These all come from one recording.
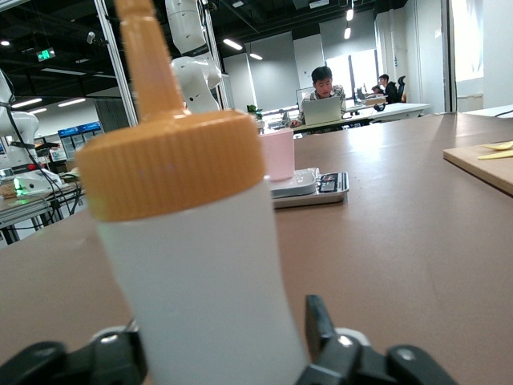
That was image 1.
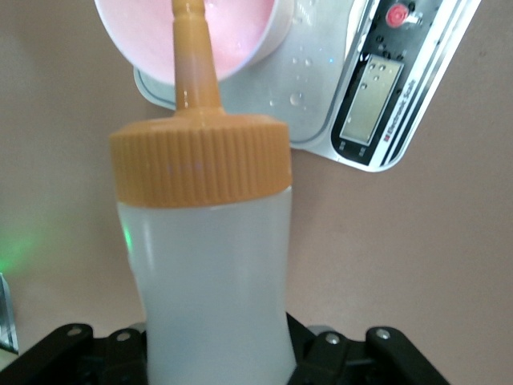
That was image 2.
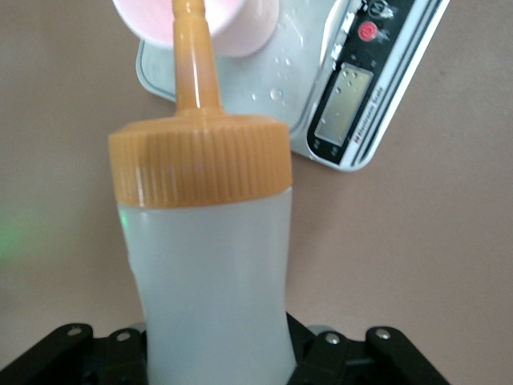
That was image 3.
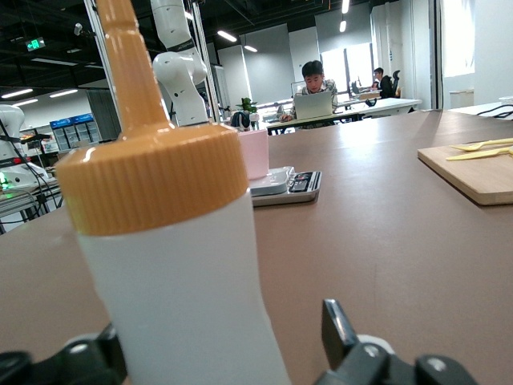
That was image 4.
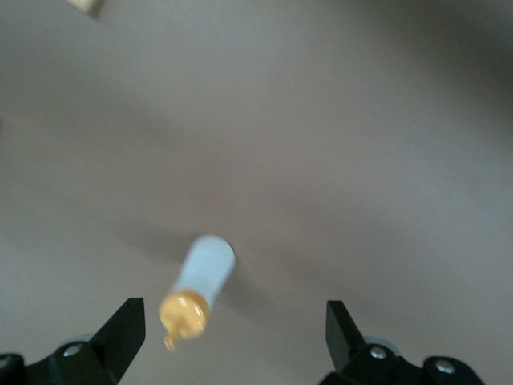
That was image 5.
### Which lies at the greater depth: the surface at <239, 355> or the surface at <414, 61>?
It's the surface at <239, 355>.

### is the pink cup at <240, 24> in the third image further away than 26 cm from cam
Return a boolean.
False

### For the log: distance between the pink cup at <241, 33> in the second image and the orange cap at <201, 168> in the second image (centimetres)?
11.1 cm

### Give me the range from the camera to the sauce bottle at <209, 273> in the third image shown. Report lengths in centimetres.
Maybe 7.2 cm.

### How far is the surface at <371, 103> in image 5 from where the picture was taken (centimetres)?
Depth: 41.6 cm.

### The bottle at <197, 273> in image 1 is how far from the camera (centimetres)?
Looks like 7.3 cm.

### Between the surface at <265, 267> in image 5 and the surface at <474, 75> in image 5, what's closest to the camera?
I'd say the surface at <474, 75> in image 5.

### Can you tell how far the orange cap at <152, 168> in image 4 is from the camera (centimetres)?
7.1 cm, roughly.

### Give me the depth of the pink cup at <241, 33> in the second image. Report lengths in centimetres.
Roughly 15.1 cm from the viewpoint.

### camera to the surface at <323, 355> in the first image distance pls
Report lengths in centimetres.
Roughly 10.3 cm from the viewpoint.

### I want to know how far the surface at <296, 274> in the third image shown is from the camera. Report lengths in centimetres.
Maybe 29.2 cm.

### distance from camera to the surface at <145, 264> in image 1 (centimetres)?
It's about 7.4 cm away.

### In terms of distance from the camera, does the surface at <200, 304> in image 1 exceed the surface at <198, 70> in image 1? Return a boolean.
False

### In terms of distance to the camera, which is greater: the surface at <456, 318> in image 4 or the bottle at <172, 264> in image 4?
The surface at <456, 318> in image 4, by depth.

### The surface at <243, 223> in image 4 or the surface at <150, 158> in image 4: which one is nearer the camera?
Should be the surface at <150, 158> in image 4.

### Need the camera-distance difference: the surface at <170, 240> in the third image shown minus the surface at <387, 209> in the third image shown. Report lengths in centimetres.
About -18.5 cm.

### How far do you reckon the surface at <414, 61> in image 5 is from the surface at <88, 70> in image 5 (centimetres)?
44.7 cm

